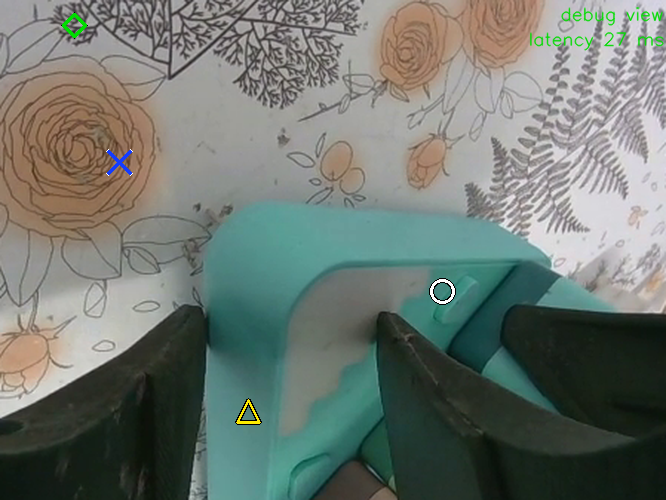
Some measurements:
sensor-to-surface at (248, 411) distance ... 14.4 centimetres.
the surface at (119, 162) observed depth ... 13.9 centimetres.
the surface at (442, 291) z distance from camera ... 16.1 centimetres.
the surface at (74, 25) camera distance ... 12.2 centimetres.
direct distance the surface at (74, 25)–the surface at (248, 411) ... 9.9 centimetres.
